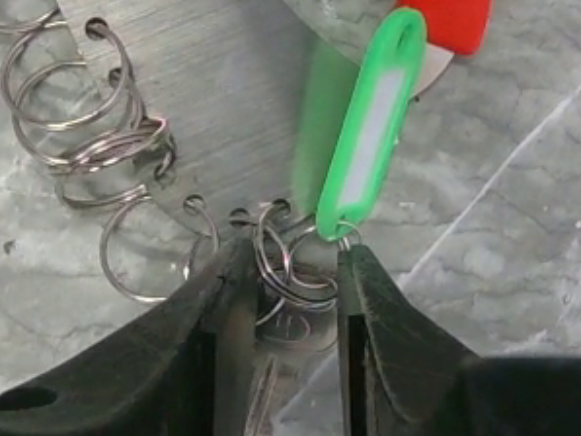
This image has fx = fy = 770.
(1) The surface at (568,166) vs the surface at (291,55), which is nearer the lens?
Solution: surface at (291,55)
(2) How far is the surface at (461,113) from the surface at (482,78) in mm? Just the number.
Solution: 9
(3) What's the distance from my viewpoint to the surface at (498,41) in mm? Just the number.
Solution: 162
(4) Tell me the distance from the camera to the surface at (410,117). Answer in mm. Just the number.
Solution: 162
(5) camera to the surface at (287,398) distance pls
Answer in mm. Just the number.
Solution: 173
(6) What distance is the surface at (482,78) from the camera at in mm? Just the number.
Solution: 164
